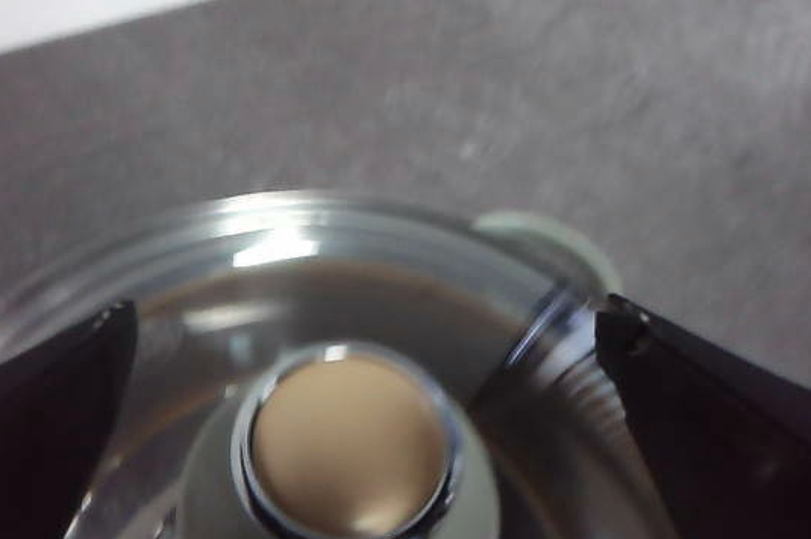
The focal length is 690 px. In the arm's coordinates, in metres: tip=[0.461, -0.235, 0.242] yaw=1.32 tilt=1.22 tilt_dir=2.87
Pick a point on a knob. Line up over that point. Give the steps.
Knob: at (346, 447)
Spot straight below the gripper: (360, 407)
Error right in the image ~ -0.003 m
Error up in the image ~ -0.010 m
Image right, in the arm's axes = (cos(yaw), sin(yaw)) = (cos(1.32), sin(1.32)) = (0.248, 0.969)
Image up, in the arm's axes = (-sin(yaw), cos(yaw)) = (-0.969, 0.248)
Move = error right * image right + error up * image up = -0.003 * (0.248, 0.969) + (-0.010) * (-0.969, 0.248) = (0.009, -0.005) m
Target = tip + move = (0.461, -0.235) + (0.009, -0.005) = (0.470, -0.240) m
Distance to move = sqrt(0.009**2 + (-0.005)**2) = 0.010 m
Already lined up (within 0.02 m)? 0.010 < 0.02, so yes
